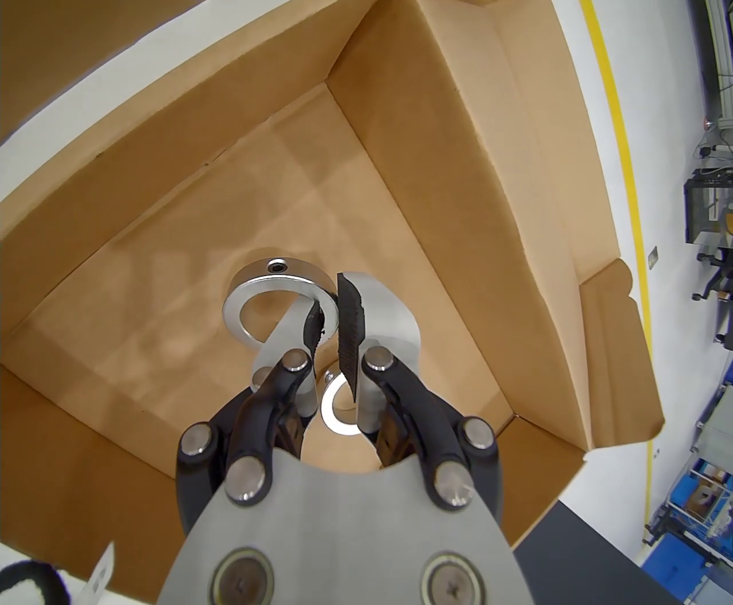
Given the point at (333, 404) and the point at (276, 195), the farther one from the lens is the point at (333, 404).
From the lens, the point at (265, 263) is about 12.4 centimeters away.
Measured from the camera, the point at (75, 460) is 11.4 centimeters away.
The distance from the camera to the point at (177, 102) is 6.7 centimeters.
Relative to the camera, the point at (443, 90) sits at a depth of 9.7 centimeters.
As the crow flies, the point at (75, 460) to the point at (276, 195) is 15.0 centimeters.
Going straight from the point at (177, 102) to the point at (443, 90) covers 8.7 centimeters.
